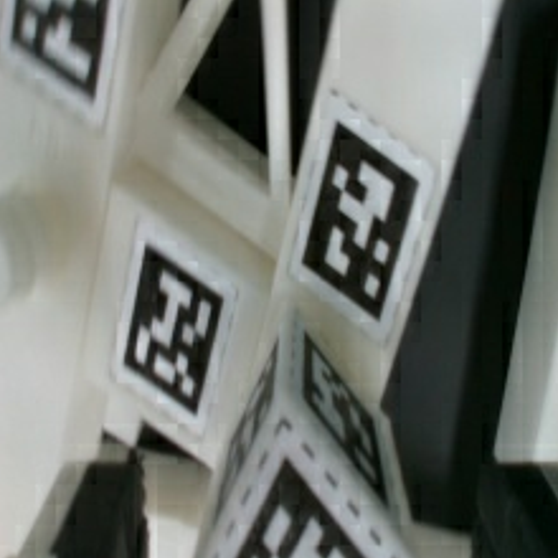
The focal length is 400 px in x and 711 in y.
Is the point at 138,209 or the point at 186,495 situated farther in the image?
the point at 186,495

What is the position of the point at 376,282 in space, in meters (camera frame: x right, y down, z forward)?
(0.022, 0.000, 0.092)

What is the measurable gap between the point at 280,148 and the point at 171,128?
0.027 meters

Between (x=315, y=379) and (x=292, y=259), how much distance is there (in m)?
0.019

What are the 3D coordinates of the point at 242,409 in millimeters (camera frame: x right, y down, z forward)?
(-9, 17, 95)

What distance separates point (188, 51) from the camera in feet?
0.312

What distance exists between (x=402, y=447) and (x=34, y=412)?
0.165 m

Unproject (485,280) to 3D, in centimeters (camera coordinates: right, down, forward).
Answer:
(9.8, 0.0, 18.9)

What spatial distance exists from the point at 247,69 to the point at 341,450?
0.443ft

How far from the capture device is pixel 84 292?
9.7 centimetres

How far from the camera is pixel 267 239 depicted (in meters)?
0.100

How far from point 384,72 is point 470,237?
0.402 ft

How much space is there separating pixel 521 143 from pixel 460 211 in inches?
1.19

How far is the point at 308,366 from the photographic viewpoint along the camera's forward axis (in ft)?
0.262

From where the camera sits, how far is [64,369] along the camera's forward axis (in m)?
0.100

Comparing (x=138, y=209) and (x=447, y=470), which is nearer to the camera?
(x=138, y=209)

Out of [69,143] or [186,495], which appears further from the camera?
[186,495]

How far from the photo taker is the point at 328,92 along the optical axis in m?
0.086

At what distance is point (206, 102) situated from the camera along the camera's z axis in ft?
0.613

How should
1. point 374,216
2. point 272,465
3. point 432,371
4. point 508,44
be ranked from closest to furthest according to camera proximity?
point 272,465 → point 374,216 → point 508,44 → point 432,371

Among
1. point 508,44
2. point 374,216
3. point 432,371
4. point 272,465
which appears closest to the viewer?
point 272,465

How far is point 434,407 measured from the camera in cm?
20.1

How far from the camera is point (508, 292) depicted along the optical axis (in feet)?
0.624
